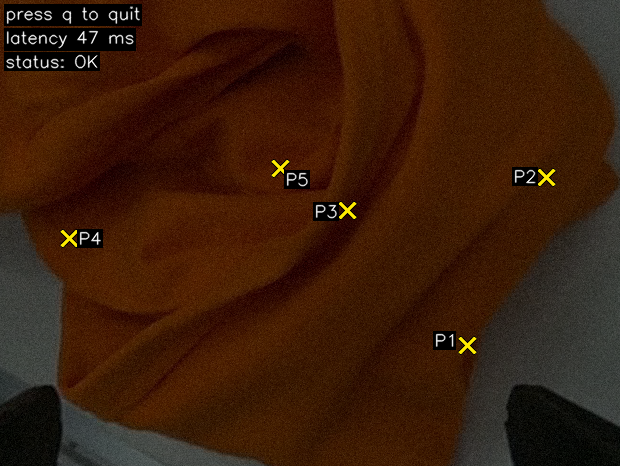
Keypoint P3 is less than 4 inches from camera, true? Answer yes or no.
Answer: no
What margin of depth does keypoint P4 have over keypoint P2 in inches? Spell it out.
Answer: three inches
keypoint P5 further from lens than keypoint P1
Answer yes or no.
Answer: yes
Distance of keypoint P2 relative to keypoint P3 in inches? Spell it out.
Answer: three inches
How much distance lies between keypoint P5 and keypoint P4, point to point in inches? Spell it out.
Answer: four inches
